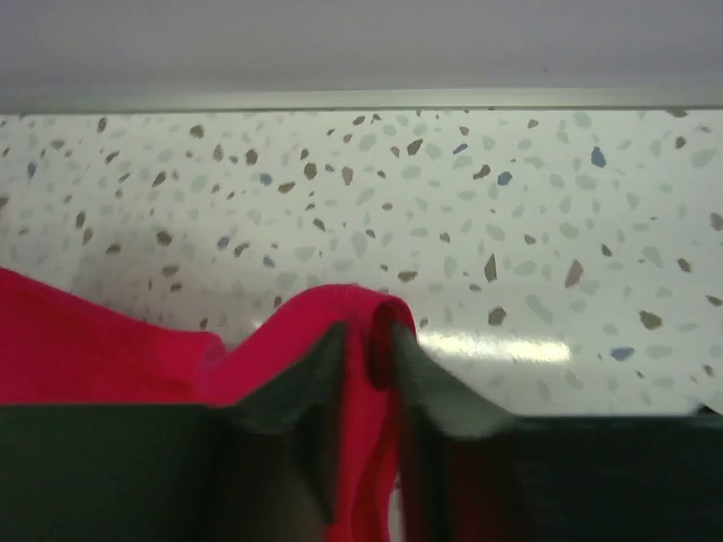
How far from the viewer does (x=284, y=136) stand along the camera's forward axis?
48.1cm

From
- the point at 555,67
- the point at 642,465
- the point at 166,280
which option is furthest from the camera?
the point at 166,280

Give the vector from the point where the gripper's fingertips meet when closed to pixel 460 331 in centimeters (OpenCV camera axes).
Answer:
(8.5, 3.2, 26.4)

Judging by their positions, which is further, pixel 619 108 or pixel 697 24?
pixel 619 108

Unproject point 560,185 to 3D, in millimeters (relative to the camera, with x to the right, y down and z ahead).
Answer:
(182, -88, 424)

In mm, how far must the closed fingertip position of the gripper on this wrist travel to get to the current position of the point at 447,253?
292

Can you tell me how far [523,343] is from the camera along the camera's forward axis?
0.402 meters

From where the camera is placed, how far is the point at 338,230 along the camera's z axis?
17.74 inches

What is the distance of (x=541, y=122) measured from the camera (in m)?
0.438

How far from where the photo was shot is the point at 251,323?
0.446 meters

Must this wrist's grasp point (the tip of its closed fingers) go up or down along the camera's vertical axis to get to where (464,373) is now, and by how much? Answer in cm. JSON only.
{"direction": "down", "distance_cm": 6.9}

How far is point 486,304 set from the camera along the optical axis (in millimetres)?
414

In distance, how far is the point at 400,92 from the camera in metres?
0.469

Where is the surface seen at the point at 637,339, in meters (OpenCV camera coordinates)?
(0.235, 0.054, 0.387)

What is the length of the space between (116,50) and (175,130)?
0.095 m

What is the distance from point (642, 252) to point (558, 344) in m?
0.115

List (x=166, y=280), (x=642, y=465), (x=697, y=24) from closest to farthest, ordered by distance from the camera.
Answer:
(x=642, y=465) → (x=697, y=24) → (x=166, y=280)

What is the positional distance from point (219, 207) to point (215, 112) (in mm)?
116

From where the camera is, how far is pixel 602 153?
16.67 inches

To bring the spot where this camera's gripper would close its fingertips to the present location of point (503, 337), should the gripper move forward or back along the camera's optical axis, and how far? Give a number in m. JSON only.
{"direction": "forward", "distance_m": 0.256}

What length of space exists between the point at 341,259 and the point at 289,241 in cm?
5.9

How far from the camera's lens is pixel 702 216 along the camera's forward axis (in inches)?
15.68

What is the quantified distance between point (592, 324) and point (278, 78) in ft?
1.337

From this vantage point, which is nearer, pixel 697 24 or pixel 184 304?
pixel 697 24

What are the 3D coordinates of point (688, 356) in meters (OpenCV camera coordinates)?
(0.274, 0.068, 0.378)

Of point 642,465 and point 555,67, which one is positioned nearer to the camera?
point 642,465

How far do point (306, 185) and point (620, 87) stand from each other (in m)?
0.327
